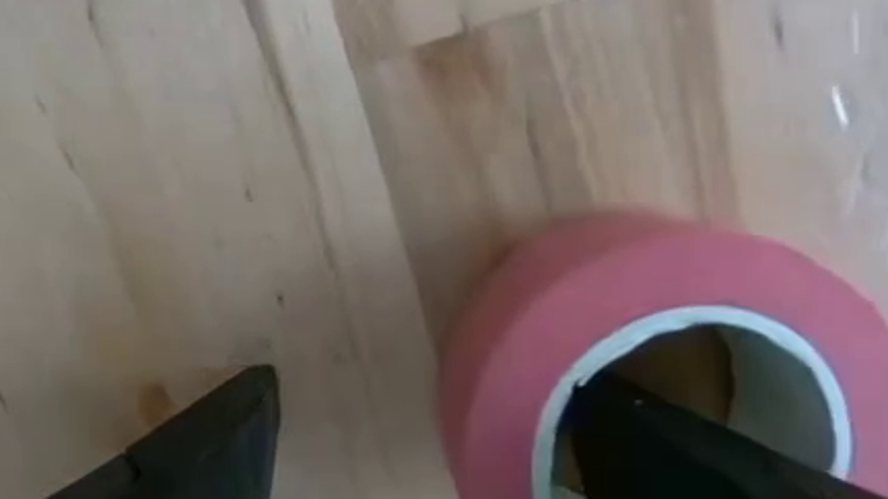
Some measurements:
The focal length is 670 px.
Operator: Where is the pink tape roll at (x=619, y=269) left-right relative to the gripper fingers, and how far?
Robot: Right: 2.1 cm
